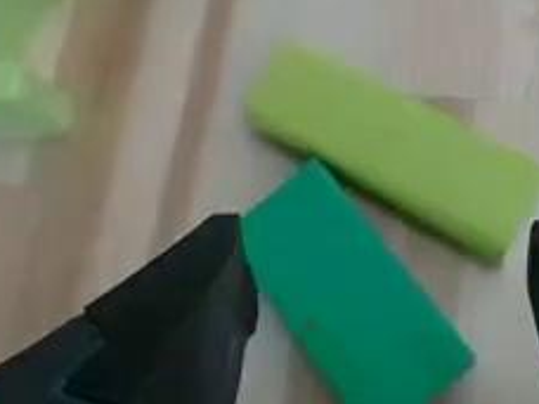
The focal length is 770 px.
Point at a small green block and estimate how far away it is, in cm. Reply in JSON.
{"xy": [379, 339], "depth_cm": 17.0}
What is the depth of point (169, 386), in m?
0.073
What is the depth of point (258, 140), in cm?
20.9
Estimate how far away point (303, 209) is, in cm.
18.4
